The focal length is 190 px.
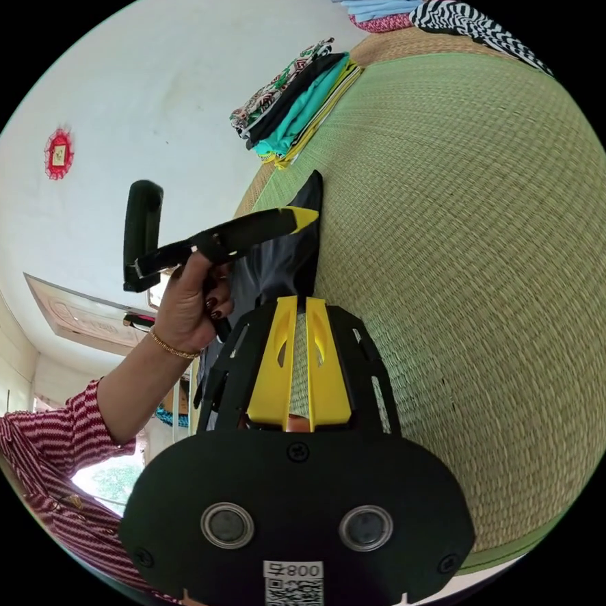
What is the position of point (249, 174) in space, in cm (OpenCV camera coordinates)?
(-21.0, -52.2, 66.1)

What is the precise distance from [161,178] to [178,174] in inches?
3.07

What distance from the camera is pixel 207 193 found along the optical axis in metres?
0.679

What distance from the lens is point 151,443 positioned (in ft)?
5.711

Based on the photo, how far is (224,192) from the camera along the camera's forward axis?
69.7 centimetres

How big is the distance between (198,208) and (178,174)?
0.179 meters

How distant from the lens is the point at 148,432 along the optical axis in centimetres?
177.3

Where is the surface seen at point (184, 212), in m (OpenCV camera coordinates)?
(-0.532, -0.413, 0.715)

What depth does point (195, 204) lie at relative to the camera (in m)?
0.706

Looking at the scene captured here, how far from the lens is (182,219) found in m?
0.738

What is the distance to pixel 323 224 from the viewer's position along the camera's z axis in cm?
23.4

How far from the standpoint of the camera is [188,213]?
2.371ft

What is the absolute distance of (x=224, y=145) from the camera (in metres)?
0.541

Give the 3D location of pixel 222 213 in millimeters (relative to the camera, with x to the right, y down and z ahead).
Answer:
(-361, -407, 775)
